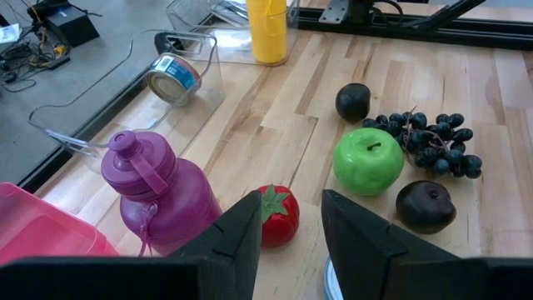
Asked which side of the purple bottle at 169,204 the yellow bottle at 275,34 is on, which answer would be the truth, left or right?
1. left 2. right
2.
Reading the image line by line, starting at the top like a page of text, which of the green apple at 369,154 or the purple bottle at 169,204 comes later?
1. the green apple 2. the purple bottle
2.
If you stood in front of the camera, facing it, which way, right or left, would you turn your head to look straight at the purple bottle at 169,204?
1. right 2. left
1.
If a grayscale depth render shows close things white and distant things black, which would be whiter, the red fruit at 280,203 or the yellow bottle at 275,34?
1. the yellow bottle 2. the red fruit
2.
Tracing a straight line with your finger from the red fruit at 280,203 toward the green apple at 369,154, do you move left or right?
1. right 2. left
1.
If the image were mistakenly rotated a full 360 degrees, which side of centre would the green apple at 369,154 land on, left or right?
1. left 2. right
2.
